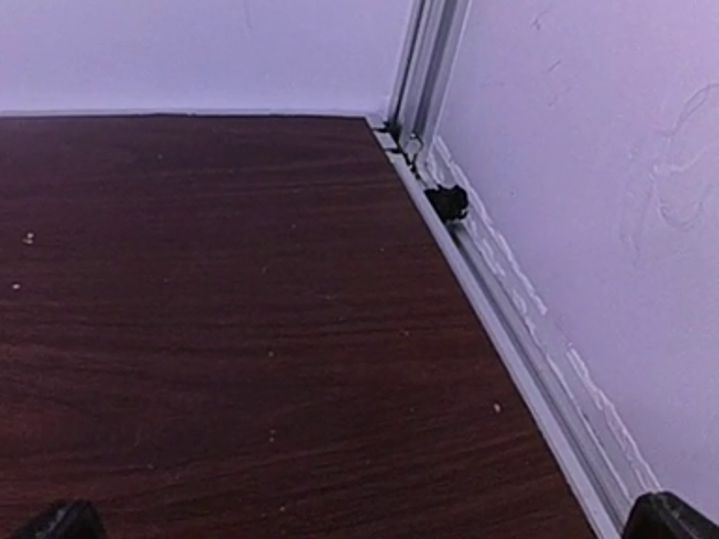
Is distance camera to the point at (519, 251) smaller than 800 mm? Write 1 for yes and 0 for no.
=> 1
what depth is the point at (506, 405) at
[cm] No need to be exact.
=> 27
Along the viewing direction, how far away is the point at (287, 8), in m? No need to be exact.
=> 0.42
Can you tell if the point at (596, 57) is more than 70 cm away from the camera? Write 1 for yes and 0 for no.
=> 0
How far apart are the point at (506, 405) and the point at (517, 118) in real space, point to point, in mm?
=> 188
